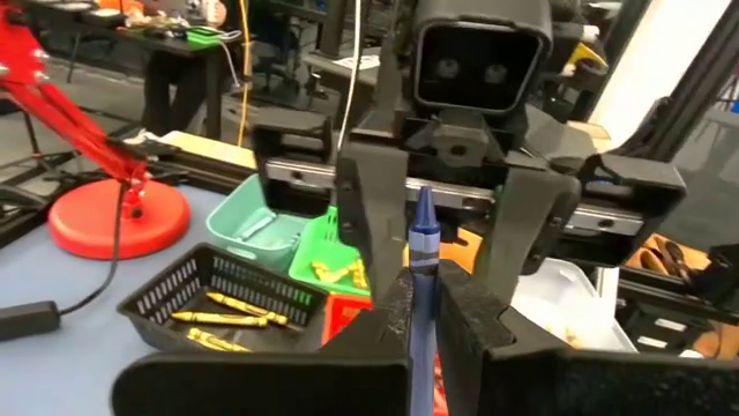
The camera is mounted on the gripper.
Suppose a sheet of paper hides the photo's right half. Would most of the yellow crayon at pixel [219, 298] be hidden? No
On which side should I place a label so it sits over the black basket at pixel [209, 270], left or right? Left
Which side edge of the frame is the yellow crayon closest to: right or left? Left
